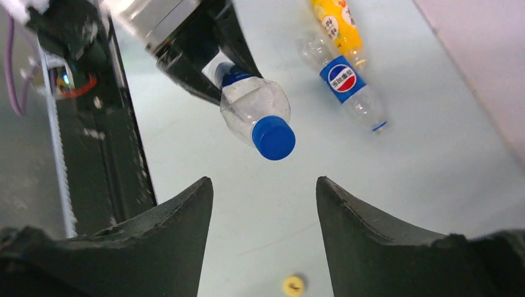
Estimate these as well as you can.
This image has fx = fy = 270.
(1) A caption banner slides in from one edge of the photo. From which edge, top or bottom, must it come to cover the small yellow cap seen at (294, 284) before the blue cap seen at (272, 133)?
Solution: Bottom
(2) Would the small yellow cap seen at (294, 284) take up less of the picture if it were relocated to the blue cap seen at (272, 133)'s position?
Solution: No
